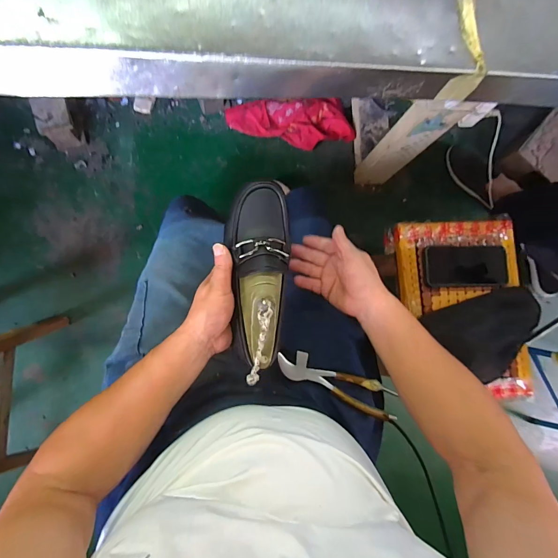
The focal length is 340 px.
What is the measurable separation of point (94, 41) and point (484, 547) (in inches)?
25.54

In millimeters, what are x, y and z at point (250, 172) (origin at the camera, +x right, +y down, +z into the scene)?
(-99, -358, 1120)

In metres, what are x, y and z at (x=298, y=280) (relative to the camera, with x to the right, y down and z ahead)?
(0.028, 0.002, 0.507)

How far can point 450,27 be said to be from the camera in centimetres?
44.5

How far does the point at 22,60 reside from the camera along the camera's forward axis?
37.4cm

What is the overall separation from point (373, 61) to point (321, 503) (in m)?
0.49

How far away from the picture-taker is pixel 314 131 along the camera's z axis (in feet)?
3.60

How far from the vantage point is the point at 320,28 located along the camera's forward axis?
1.375 ft

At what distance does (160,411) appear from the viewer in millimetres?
375

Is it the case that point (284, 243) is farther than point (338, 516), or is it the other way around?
point (284, 243)

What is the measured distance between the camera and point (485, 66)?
44.1 centimetres

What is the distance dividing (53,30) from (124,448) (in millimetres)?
484

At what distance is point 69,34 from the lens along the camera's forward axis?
0.38m

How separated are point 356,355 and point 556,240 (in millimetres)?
714

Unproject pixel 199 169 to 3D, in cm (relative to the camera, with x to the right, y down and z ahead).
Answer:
(-26.5, -36.6, 110.2)

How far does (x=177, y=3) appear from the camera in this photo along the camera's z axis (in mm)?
396

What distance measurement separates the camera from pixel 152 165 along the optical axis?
108.3 centimetres

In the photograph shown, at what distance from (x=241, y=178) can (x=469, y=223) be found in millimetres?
696

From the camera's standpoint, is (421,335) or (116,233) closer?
(421,335)

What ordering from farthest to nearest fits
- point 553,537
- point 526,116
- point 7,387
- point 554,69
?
point 526,116
point 7,387
point 554,69
point 553,537

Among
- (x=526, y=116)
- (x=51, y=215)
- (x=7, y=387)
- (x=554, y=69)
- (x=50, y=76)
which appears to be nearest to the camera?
(x=50, y=76)

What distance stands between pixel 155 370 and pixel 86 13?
1.397ft

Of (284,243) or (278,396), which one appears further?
(278,396)
